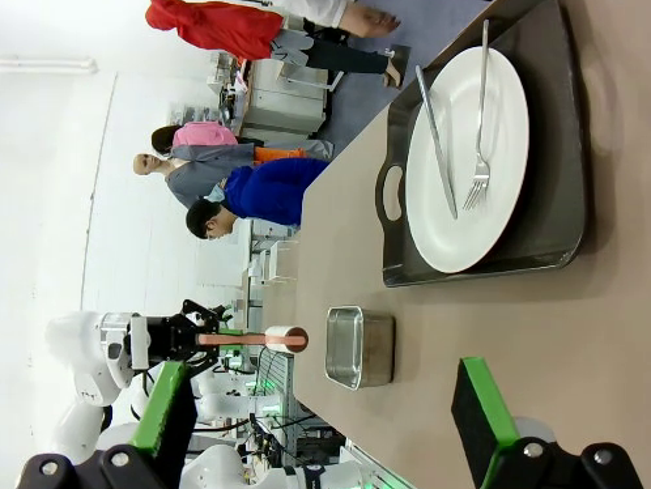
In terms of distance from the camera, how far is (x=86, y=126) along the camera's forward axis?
4.752 metres

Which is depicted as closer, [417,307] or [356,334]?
[417,307]

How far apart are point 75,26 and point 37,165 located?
5.091 feet

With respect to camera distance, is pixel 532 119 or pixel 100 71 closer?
pixel 532 119

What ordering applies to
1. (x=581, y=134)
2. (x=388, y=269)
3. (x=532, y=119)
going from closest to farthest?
1. (x=581, y=134)
2. (x=532, y=119)
3. (x=388, y=269)

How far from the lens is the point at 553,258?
36.7 centimetres

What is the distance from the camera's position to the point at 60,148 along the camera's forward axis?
181.57 inches

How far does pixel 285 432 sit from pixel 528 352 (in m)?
1.949

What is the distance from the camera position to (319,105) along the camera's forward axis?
461.8 cm

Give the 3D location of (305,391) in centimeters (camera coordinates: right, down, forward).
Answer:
(-5.2, 37.1, 115.9)

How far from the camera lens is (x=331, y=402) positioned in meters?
0.955

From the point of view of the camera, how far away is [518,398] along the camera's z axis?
407 millimetres

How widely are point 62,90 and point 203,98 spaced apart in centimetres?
170.2

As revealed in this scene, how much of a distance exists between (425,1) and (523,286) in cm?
276.0

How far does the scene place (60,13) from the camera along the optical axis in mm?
3918

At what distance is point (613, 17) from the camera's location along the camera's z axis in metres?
0.315

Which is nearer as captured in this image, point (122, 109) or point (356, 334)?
point (356, 334)

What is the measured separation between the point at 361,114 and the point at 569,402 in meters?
3.557

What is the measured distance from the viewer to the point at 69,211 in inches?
180.99

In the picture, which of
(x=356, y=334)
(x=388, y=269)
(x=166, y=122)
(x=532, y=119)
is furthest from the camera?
(x=166, y=122)

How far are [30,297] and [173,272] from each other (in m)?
1.622

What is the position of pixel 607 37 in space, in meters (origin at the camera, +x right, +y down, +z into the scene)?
(0.237, -0.176, 0.324)

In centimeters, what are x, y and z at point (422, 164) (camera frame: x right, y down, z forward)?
(12.9, -10.6, 61.3)
